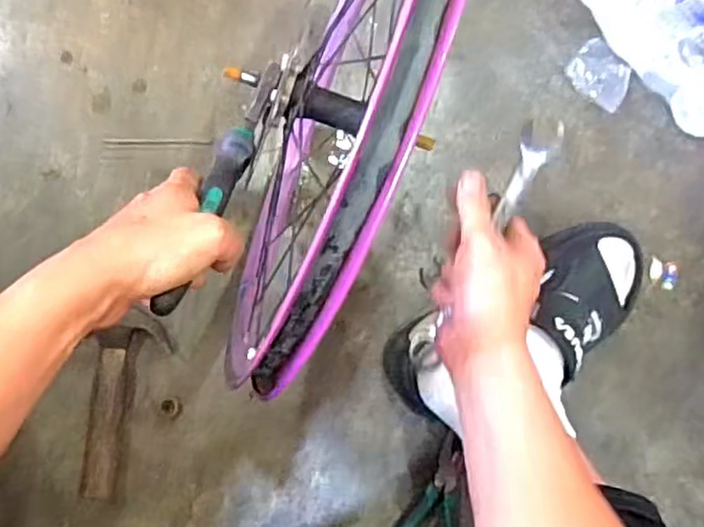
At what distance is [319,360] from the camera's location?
27.32 inches

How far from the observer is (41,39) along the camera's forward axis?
629 mm

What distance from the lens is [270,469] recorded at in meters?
0.684

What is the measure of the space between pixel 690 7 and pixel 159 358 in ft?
2.006

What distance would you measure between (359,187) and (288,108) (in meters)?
0.176

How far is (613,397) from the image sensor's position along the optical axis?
30.03 inches

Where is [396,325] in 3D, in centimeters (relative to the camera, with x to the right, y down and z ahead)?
(4.1, 6.0, 70.7)

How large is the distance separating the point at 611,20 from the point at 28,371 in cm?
70.0

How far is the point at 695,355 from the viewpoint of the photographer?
2.582ft

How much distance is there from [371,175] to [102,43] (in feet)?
1.541

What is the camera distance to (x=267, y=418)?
2.243 ft

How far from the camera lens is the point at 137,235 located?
1.201 feet

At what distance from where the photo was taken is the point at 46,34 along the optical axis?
2.066ft

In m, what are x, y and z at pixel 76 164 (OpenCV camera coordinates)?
(-0.278, -0.101, 0.638)

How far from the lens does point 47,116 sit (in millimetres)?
634

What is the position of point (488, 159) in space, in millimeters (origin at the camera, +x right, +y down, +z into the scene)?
(145, -119, 747)

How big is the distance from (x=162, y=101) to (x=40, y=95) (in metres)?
0.122

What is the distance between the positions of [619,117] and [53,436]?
678 millimetres
